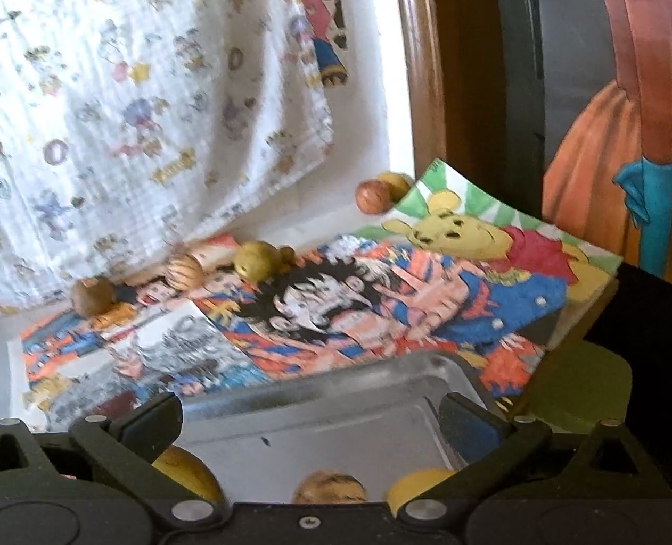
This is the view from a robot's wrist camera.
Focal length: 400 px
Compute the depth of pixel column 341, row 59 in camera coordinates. About 65.3 centimetres.
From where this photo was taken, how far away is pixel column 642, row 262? About 61.6 centimetres.
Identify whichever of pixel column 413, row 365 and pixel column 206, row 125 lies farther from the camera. Pixel column 206, row 125.
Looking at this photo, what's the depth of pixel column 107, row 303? About 50.1 centimetres.
